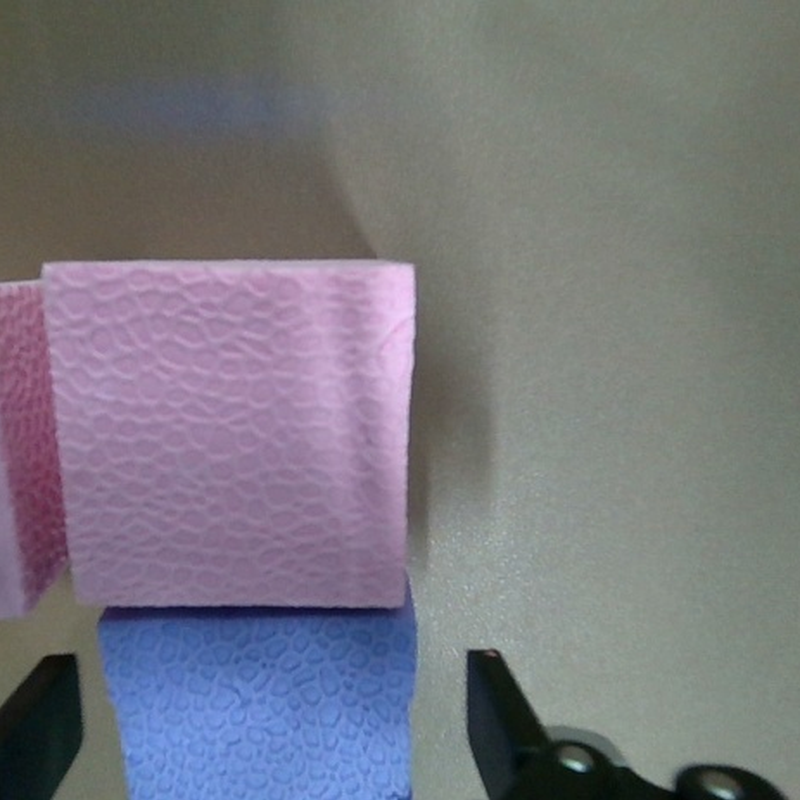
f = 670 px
The end effector points straight at the pale pink block at [232, 396] after shifting 0.4 centimeters left and 6.9 centimeters up.
The z-distance from the camera to the pale pink block at [232, 396] is 10.9 centimeters.
